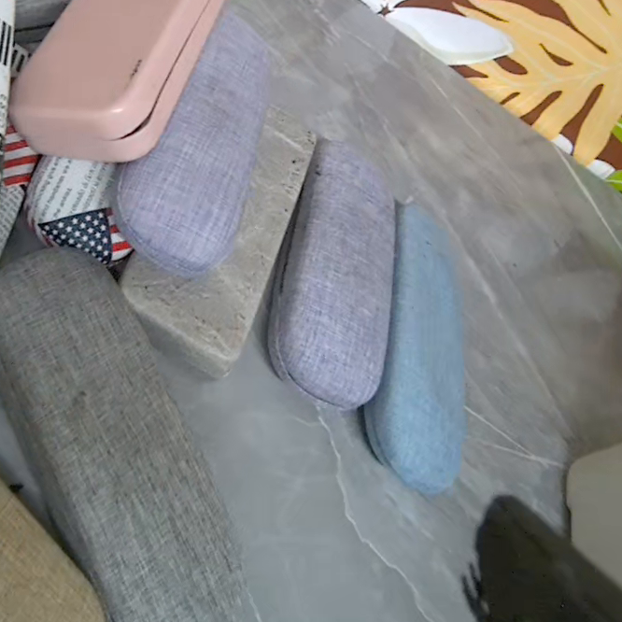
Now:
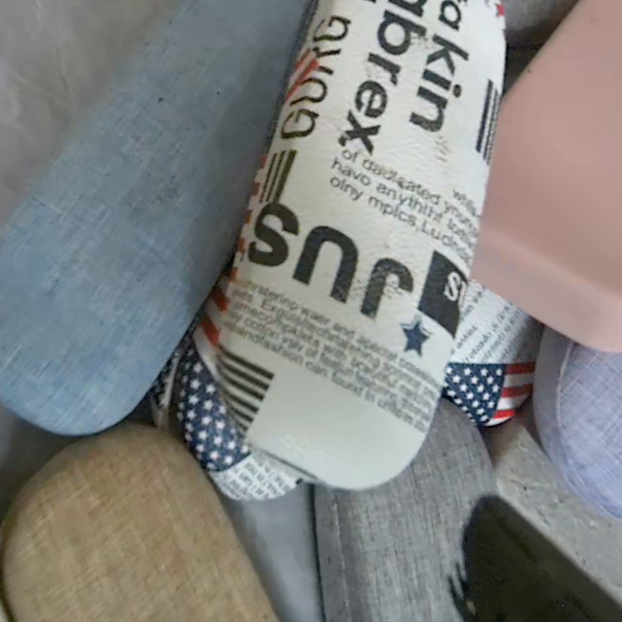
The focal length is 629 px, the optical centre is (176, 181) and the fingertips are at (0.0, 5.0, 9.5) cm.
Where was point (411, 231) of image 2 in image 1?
out of view
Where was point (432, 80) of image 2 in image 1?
out of view
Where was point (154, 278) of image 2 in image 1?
out of view
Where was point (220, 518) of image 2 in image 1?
out of view
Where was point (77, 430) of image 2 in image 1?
out of view
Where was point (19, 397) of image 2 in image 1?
out of view
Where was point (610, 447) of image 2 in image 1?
[161, 220]
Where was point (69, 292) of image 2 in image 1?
out of view
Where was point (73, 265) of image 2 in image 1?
out of view
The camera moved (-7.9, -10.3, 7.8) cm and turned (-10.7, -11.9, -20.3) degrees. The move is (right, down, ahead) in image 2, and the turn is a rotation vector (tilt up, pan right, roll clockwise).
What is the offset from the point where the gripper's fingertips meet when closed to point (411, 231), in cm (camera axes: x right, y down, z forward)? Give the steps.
Same point in image 1: out of view, so can't triangulate
Estimated depth: about 16.3 cm
Right of the camera = (x - centre x) * depth / focal length = (411 - 176) * 16.3 / 629 = 6.1 cm
Down from the camera = (y - centre y) * depth / focal length = (231 - 181) * 16.3 / 629 = 1.3 cm
Offset = (right, down, depth) - fingertips = (6.1, 1.3, 16.3) - (0.0, 5.0, 9.5) = (6.1, -3.7, 6.8) cm
Is that point where the fingertips would close? no
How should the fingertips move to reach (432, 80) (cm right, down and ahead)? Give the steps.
Same point in image 1: out of view, so can't triangulate
Estimated depth: about 17.6 cm
Right of the camera: about 7.2 cm
Down from the camera: about -2.6 cm
Offset = (right, down, depth) - fingertips = (7.2, -2.6, 17.6) - (0.0, 5.0, 9.5) = (7.2, -7.6, 8.1) cm
Is that point where the fingertips would close? no
